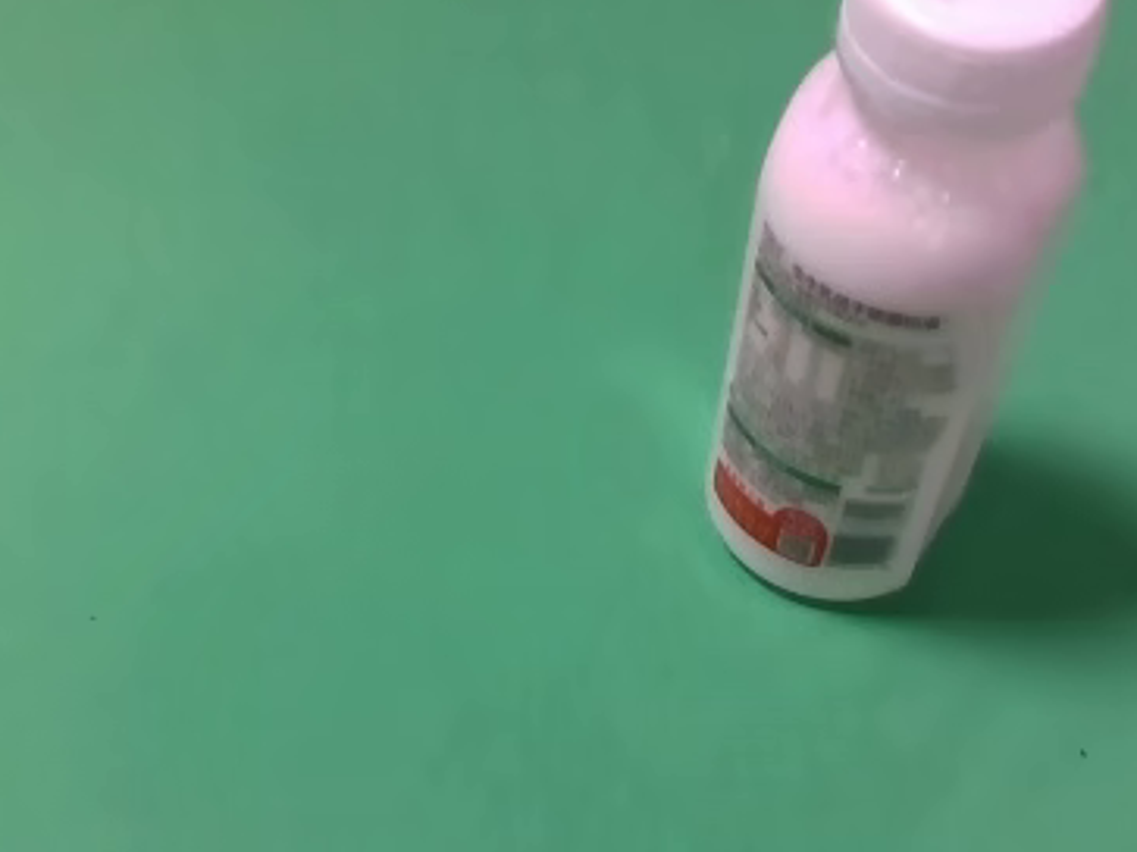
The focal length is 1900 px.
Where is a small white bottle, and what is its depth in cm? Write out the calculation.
Pixel: (925, 155)
Opposite edges: (762, 186), (1025, 287)
Size in pixels = √((1025 - 762)² + (287 - 186)²) = 282 px
Real size ≈ 4.4 cm
Distance = focal length × real size / size in pixels = 1900 × 4.4 / 282 = 29.6 cm
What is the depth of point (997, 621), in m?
0.383
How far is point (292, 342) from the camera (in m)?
0.433
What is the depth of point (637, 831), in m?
0.355
